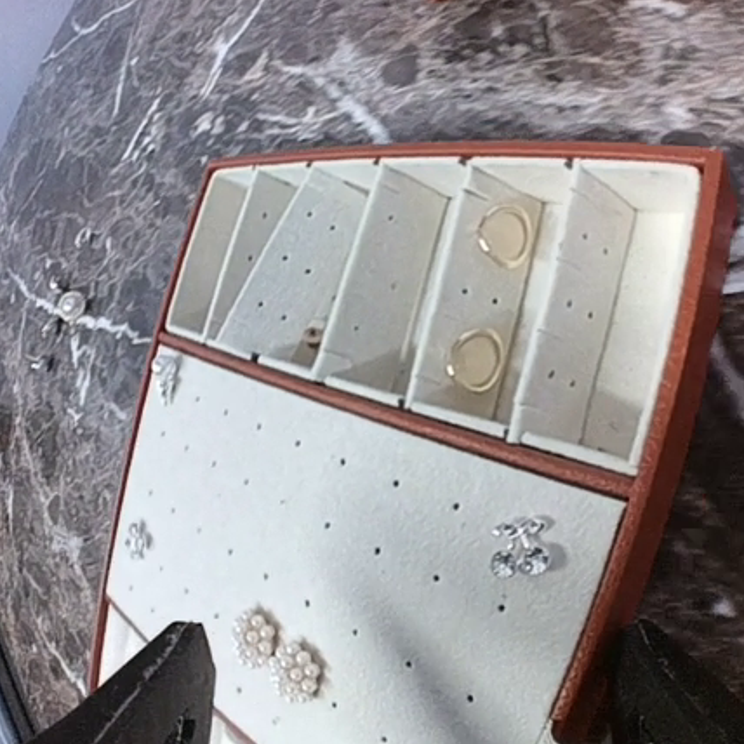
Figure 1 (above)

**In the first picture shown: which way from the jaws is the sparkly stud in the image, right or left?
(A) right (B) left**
(B)

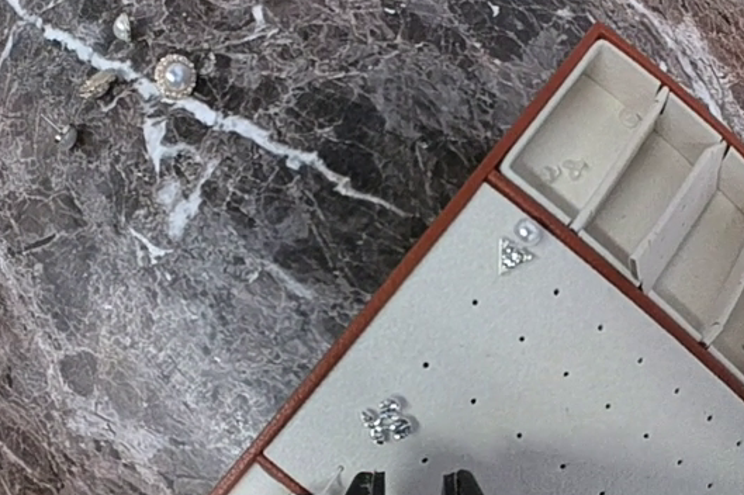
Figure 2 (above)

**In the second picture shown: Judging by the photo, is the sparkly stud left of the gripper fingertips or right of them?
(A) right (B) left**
(B)

